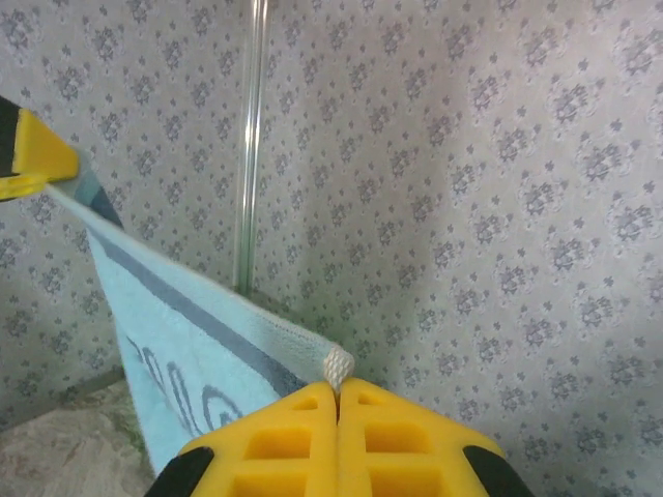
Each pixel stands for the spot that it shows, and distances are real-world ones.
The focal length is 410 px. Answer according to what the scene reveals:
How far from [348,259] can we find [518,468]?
0.47 meters

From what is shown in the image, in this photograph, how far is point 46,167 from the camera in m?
0.21

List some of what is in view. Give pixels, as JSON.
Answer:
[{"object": "towel", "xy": [186, 331]}]

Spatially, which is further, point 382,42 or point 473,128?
point 382,42

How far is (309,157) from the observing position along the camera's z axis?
2.731 ft

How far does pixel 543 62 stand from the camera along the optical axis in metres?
0.54

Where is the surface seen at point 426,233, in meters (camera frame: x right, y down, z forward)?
(0.161, -0.027, 0.699)

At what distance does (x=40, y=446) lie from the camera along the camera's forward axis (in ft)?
2.13

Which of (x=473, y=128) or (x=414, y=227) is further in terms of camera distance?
(x=414, y=227)

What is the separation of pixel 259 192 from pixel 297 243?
0.530 ft

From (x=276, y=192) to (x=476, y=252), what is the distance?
0.47m

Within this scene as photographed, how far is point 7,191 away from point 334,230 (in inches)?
25.50

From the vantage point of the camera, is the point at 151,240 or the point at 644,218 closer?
the point at 644,218

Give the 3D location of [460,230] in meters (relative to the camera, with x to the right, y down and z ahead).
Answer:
(0.207, -0.030, 0.657)

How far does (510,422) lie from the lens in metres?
0.67

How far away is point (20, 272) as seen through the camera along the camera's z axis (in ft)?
2.14

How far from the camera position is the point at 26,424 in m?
0.68

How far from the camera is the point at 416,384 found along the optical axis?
0.78 m
